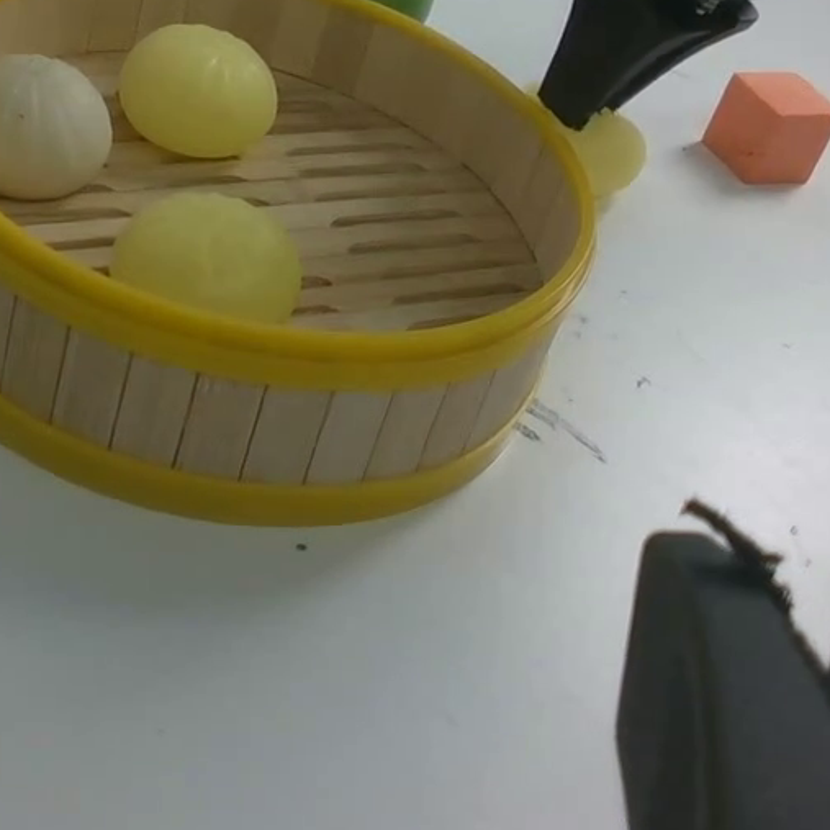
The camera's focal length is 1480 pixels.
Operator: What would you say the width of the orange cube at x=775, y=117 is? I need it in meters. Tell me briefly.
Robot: The physical width of the orange cube at x=775, y=117 comes out to 0.046 meters.
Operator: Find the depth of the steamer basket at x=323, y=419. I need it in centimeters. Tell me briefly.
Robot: The z-distance from the camera to the steamer basket at x=323, y=419 is 38.7 centimeters.
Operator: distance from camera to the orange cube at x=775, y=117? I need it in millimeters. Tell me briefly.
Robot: The distance between the lens and the orange cube at x=775, y=117 is 606 millimeters.
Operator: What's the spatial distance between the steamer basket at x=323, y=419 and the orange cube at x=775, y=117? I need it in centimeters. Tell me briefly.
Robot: The distance from the steamer basket at x=323, y=419 to the orange cube at x=775, y=117 is 31.3 centimeters.
